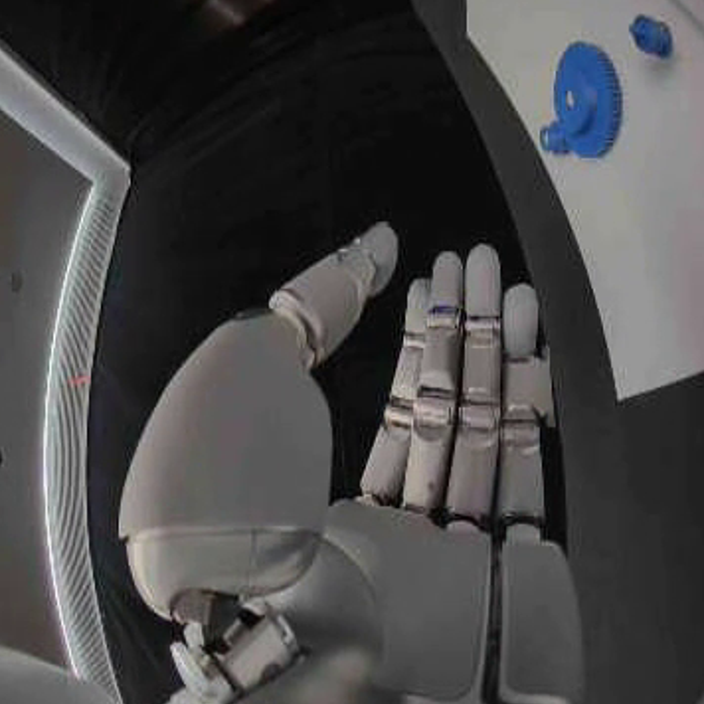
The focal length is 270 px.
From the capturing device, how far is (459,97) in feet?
2.037

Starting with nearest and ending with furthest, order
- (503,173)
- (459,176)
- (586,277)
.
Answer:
(586,277) < (503,173) < (459,176)

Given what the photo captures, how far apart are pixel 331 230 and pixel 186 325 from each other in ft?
1.858

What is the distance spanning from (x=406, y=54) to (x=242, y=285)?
0.845 m

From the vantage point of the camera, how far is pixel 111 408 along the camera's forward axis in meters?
0.961

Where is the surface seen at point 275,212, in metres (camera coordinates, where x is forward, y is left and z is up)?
(0.766, 0.233, 0.343)

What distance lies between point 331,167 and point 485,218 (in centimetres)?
45.2

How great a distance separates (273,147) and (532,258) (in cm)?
87.1

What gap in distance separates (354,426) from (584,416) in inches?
17.48

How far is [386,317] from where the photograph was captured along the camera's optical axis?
0.612 metres

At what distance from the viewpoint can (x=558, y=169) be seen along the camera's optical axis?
16.4 cm

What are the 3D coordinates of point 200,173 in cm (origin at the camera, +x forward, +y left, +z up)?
(91.0, 62.1, 58.9)

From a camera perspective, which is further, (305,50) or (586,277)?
(305,50)

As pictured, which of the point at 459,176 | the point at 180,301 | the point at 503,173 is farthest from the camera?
the point at 180,301

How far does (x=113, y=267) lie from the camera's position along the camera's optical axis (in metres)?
1.074

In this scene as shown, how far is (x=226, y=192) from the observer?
33.30 inches

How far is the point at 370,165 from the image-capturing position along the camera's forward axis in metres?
0.688

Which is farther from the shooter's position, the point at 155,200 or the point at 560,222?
the point at 155,200

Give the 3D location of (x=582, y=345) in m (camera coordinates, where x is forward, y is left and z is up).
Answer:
(0.197, -0.215, 0.005)

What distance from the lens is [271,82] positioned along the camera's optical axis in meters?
0.858

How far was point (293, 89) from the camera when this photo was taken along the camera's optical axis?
816 millimetres

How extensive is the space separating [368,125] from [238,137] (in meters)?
0.537

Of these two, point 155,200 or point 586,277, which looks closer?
point 586,277
